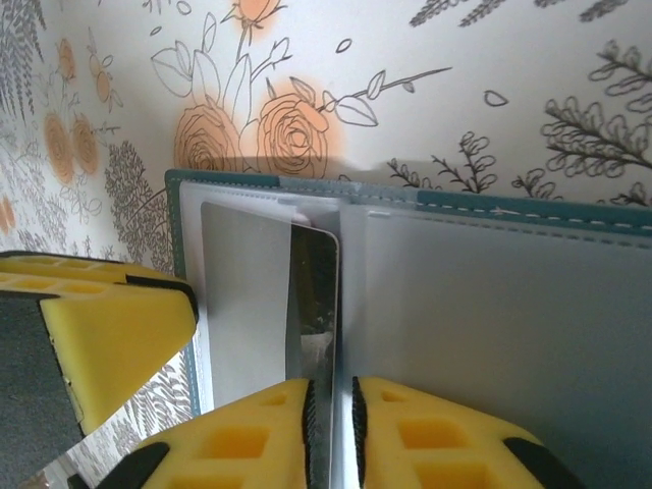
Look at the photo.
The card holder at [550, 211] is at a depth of 6cm.
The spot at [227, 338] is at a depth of 13cm.
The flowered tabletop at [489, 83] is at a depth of 7cm.
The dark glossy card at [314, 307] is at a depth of 10cm.
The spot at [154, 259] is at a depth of 17cm.
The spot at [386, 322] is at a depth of 9cm.
